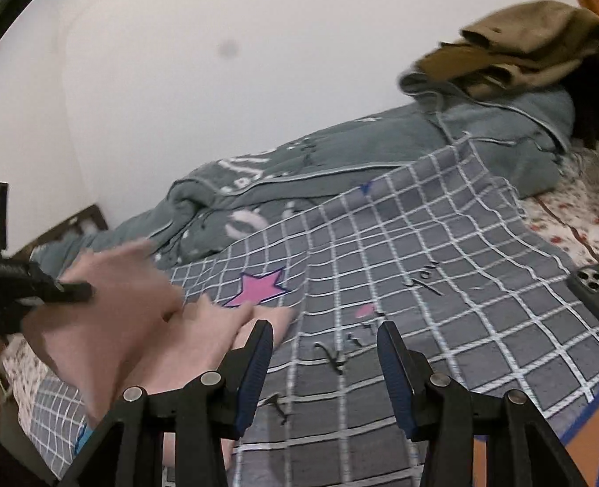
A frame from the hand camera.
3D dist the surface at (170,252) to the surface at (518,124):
80 centimeters
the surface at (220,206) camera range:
60 centimeters
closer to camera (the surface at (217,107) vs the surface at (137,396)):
The surface at (137,396)
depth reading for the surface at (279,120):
84 centimeters
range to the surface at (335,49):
70 centimeters
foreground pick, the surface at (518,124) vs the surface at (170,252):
The surface at (518,124)
